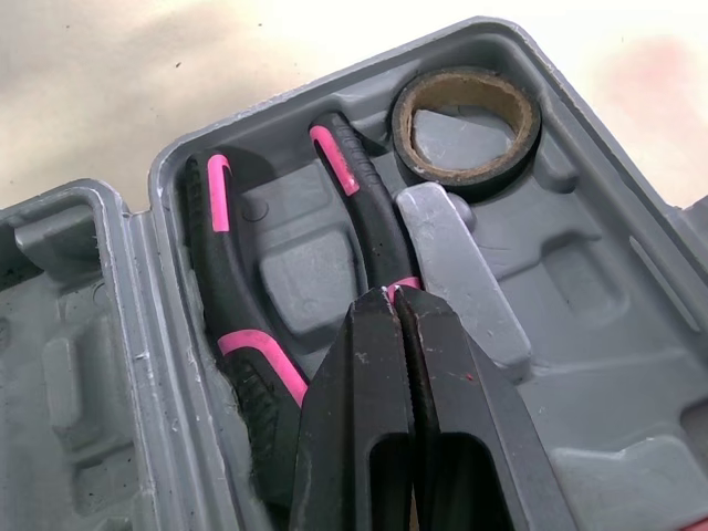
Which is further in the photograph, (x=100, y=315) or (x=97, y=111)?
(x=97, y=111)

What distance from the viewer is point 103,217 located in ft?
0.400

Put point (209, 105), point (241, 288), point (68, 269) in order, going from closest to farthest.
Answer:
1. point (241, 288)
2. point (68, 269)
3. point (209, 105)

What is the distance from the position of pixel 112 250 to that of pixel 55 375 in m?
0.039

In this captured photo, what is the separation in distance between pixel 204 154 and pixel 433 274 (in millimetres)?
77

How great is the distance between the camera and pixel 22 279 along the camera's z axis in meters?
0.139

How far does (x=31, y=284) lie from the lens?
0.454ft

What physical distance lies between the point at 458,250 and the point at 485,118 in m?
0.043

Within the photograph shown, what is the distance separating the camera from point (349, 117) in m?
0.132

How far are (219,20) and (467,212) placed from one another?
0.434 feet

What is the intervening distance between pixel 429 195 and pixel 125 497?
109 mm

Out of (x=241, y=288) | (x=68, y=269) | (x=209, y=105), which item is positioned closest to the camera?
(x=241, y=288)

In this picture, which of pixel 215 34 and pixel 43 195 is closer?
pixel 43 195

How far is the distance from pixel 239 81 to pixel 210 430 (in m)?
0.121

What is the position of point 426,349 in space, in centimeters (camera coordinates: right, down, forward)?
(1.1, 1.3, 6.9)

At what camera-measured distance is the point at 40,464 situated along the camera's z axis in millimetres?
117

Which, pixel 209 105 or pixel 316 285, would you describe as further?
pixel 209 105

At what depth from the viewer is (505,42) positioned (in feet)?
0.414

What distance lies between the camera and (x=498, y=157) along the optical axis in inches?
4.70

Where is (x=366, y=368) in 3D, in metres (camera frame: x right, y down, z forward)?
(0.002, 0.015, 0.065)

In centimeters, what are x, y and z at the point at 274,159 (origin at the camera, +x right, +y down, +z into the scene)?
(-2.5, -3.4, 13.5)

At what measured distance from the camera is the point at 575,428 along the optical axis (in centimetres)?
9.5

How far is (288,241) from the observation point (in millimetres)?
126
